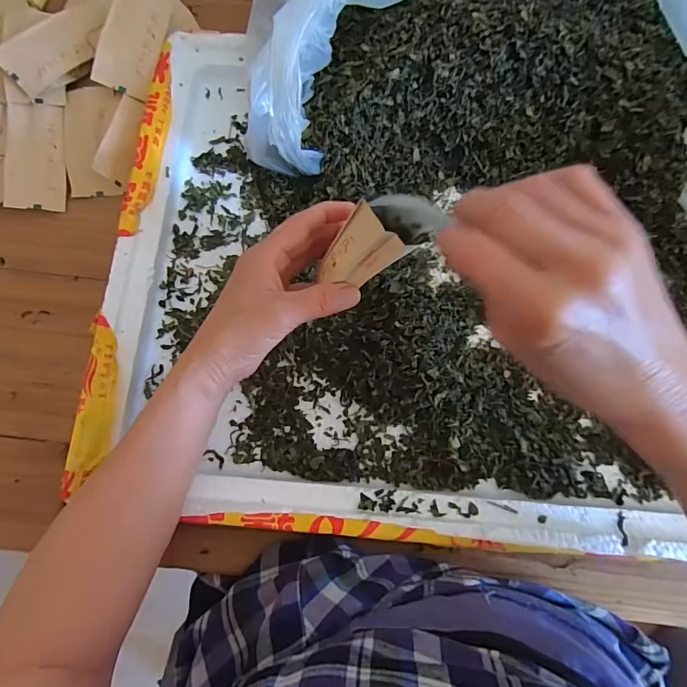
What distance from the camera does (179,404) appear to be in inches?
10.18

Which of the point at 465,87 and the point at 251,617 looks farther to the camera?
the point at 465,87

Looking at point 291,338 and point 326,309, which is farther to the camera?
point 291,338

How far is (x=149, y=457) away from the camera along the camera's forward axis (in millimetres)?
248

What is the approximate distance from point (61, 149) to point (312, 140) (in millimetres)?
257

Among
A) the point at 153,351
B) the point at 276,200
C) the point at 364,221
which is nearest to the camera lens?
the point at 364,221

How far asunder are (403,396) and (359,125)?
239 mm

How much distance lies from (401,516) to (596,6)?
54.2 centimetres

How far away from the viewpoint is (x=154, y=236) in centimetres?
34.4

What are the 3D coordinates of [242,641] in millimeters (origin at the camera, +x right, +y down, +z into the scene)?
(-75, 214, 305)

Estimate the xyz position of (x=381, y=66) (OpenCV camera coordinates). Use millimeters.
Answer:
(31, -237, 344)

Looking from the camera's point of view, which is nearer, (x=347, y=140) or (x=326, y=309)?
(x=326, y=309)

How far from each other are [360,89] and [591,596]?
0.461m

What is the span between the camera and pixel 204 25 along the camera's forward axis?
45.7 cm

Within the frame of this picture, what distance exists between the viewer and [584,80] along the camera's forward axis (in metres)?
0.372

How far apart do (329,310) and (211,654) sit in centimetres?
26.4

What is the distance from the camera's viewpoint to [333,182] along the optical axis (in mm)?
370

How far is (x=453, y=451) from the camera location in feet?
1.126

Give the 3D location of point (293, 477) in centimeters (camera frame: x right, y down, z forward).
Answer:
(-4.1, 10.5, 33.0)

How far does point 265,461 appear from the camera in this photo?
33.4 centimetres

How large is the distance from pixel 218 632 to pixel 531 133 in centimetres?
49.3

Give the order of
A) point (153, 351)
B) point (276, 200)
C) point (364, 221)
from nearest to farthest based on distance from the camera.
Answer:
1. point (364, 221)
2. point (153, 351)
3. point (276, 200)

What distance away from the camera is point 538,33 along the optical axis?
0.347 metres
